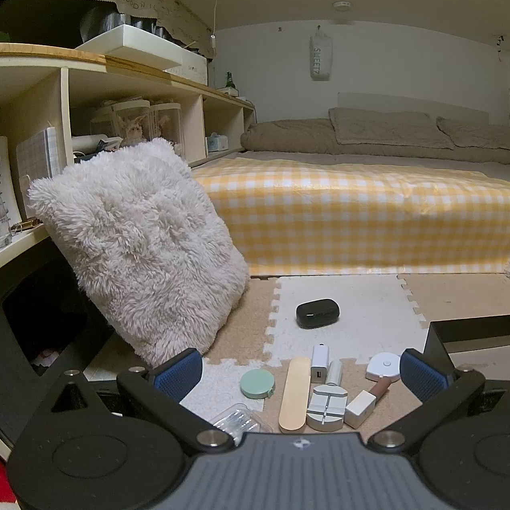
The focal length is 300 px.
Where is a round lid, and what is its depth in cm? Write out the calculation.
Pixel: (256, 384)
Opposite edges: (239, 383), (274, 383)
Span in pixels = 274 - 239 = 35 px
Physical span ≈ 4.9 cm
Depth = focal length × physical span / span in pixels = 300 × 4.9 / 35 = 42.0 cm
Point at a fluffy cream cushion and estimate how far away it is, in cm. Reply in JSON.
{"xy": [148, 247], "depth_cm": 38.8}
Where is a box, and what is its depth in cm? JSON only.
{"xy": [498, 345], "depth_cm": 43.8}
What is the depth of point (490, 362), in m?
0.41
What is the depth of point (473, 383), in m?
0.08
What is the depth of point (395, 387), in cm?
39.9
